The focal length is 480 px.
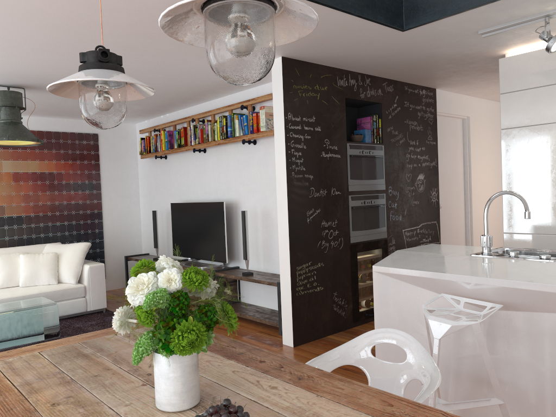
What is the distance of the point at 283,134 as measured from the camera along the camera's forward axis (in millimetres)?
4139

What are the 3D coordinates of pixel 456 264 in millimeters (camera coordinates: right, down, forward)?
(1041, 328, 2811)

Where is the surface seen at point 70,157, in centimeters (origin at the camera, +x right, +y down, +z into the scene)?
(-293, -72, 680)

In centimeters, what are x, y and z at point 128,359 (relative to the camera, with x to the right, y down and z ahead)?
(-57, 58, 184)

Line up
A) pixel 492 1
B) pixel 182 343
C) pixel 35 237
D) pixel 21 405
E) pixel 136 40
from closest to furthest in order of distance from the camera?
pixel 182 343, pixel 21 405, pixel 492 1, pixel 136 40, pixel 35 237

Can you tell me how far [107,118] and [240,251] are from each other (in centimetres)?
397

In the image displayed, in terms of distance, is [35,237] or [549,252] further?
[35,237]

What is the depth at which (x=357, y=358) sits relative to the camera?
7.20ft

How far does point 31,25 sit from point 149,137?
11.9ft

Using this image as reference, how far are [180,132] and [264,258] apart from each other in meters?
2.06

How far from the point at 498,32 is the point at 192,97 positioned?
11.0 feet

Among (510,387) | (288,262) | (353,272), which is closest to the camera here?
(510,387)

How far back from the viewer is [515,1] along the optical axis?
10.1ft

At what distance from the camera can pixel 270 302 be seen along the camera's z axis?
206 inches

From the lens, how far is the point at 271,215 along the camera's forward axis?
5.15 meters

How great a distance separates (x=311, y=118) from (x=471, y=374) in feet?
8.31

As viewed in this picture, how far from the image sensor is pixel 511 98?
4166 mm

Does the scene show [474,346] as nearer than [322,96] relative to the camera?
Yes

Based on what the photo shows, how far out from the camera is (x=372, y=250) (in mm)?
4893

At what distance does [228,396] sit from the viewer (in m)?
1.47

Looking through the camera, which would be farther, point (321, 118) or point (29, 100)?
point (29, 100)

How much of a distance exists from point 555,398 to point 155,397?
6.40 ft

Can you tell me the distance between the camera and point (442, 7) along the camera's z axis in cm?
329
